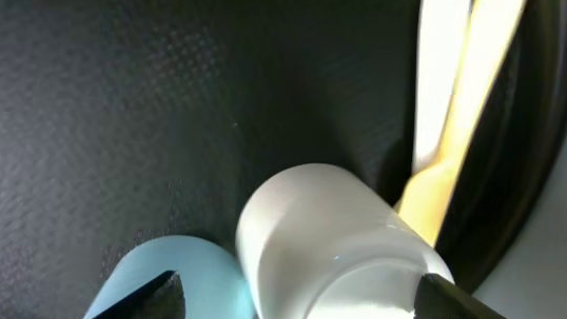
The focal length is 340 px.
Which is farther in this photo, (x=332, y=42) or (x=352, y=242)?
(x=332, y=42)

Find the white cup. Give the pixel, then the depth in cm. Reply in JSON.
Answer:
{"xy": [333, 261], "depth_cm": 9.1}

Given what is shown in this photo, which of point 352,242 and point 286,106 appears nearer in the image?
point 352,242

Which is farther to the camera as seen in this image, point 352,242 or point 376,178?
point 376,178

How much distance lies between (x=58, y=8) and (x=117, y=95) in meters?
0.042

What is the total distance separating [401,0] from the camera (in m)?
0.154

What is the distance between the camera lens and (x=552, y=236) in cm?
14.9

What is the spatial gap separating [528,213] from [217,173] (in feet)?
0.507

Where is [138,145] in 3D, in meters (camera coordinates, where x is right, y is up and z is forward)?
(-0.068, 0.006, 0.164)

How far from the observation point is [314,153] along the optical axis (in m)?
0.167

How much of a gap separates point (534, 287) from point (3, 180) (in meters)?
0.250

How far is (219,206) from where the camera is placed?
17.1 cm

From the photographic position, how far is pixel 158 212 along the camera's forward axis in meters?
0.170

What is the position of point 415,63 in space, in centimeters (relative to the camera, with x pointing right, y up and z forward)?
(6.3, 4.6, 16.0)

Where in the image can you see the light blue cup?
(186,279)

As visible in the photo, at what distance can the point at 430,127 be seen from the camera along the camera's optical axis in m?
0.160

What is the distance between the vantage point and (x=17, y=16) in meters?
0.153

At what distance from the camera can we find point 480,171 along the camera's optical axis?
0.564 ft

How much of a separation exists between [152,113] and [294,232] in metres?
0.093
